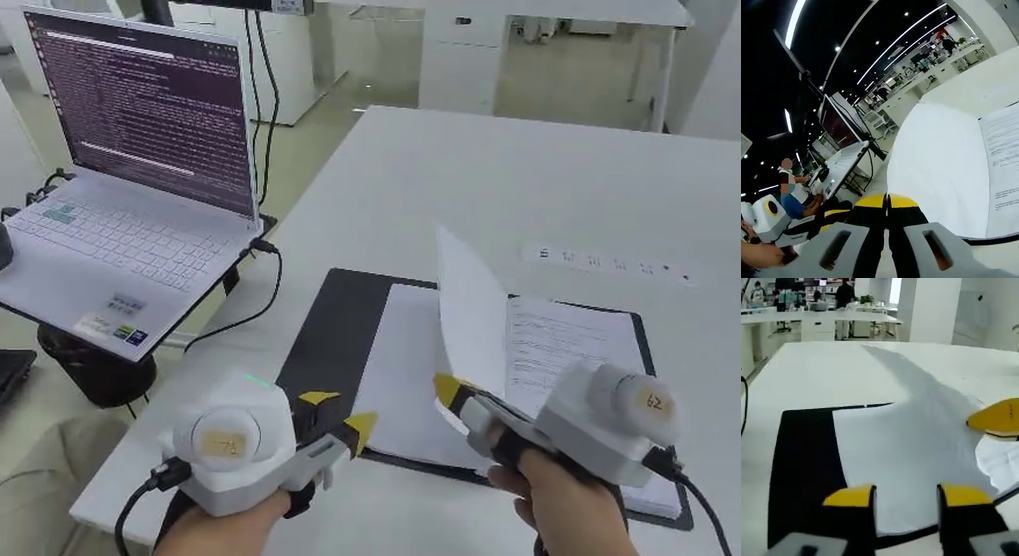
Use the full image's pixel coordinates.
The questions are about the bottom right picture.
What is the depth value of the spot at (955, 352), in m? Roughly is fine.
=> About 1.03 m
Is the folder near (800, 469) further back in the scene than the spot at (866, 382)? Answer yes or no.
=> No
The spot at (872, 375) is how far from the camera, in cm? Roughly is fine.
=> About 64 cm
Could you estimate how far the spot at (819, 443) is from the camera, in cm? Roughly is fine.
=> About 35 cm
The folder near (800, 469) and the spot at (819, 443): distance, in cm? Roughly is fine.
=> About 7 cm
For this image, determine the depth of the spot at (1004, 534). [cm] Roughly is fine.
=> About 6 cm
